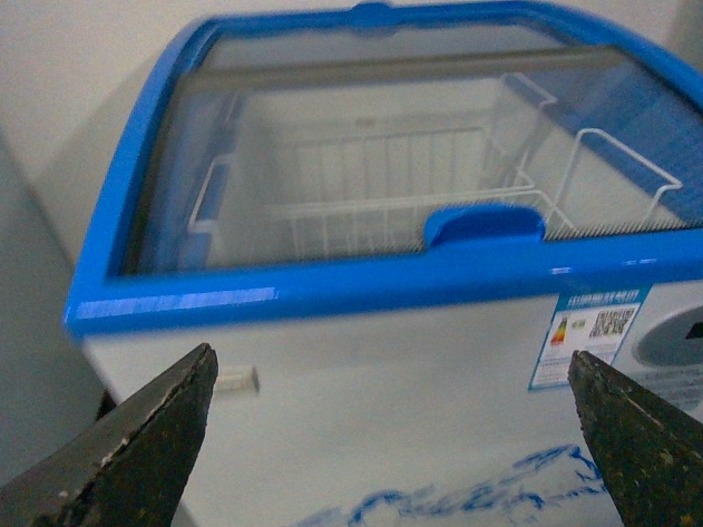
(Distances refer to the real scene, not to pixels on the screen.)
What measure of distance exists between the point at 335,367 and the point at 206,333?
90 millimetres

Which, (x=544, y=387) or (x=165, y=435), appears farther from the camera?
(x=544, y=387)

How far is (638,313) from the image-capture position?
12.14 inches

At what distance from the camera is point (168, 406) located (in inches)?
3.04

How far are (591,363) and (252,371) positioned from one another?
248 millimetres

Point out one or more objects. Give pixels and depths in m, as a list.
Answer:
- fridge (331,289): 0.266 m
- label (587,331): 0.315 m

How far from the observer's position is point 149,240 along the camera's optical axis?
318 millimetres

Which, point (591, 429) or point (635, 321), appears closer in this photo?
point (591, 429)

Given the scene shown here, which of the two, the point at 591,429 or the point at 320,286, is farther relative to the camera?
the point at 320,286

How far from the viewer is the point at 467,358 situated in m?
0.318

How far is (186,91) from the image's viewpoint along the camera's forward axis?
1.484ft

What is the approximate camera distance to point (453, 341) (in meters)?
0.306

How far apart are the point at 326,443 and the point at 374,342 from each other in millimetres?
118

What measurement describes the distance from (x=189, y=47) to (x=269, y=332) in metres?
0.439

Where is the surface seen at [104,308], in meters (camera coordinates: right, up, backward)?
(-0.146, -0.026, -0.261)

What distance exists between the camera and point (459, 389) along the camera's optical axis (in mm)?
338

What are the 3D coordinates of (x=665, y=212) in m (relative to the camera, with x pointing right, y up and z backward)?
(0.240, 0.039, -0.336)

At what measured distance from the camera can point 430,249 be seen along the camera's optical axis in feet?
0.939
